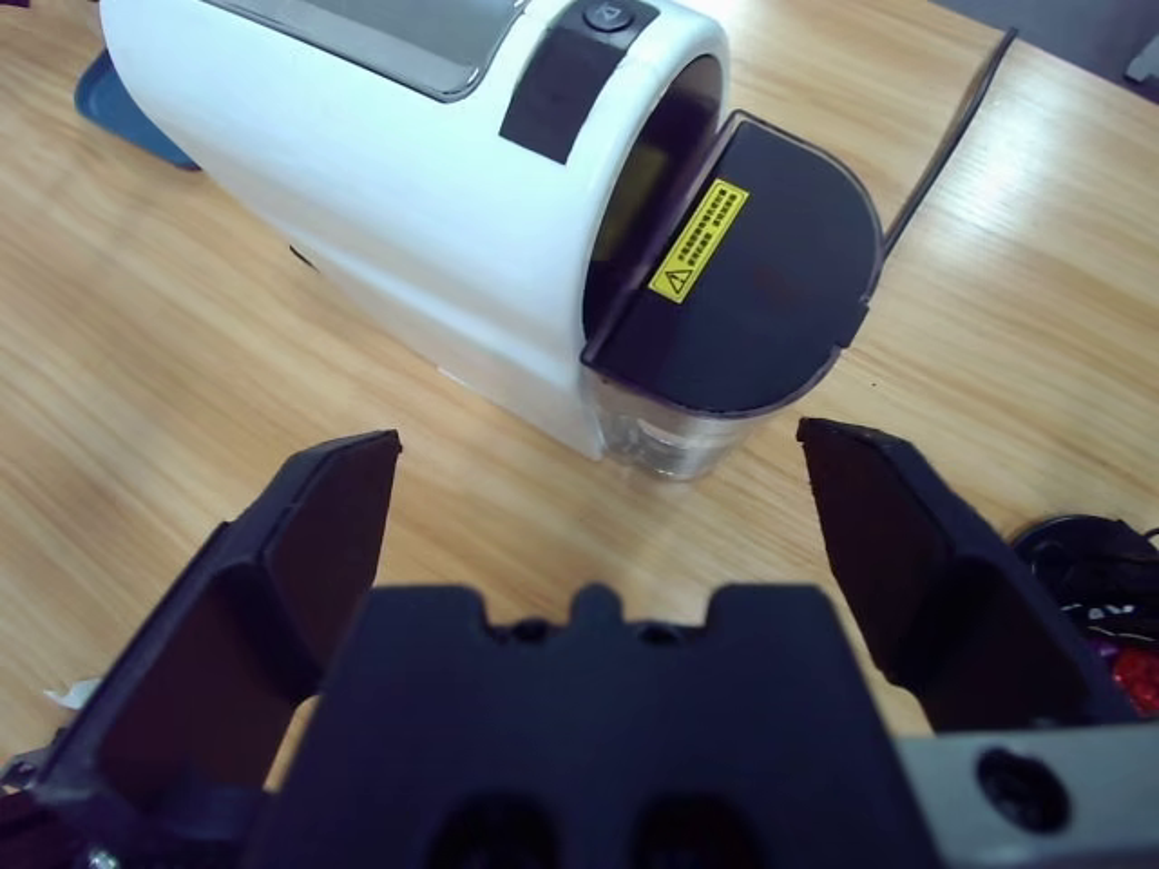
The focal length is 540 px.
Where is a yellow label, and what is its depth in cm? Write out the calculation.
Location: (718, 209)
Edges: (664, 295), (732, 185)
Apparent size = √((732 - 664)² + (295 - 185)²) = 129 px
Actual size ≈ 4.5 cm
Distance = focal length · actual size / apparent size = 540 · 4.5 / 129 = 18.8 cm
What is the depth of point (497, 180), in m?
0.138
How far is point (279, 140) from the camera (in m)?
0.165
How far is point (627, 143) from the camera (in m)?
0.129
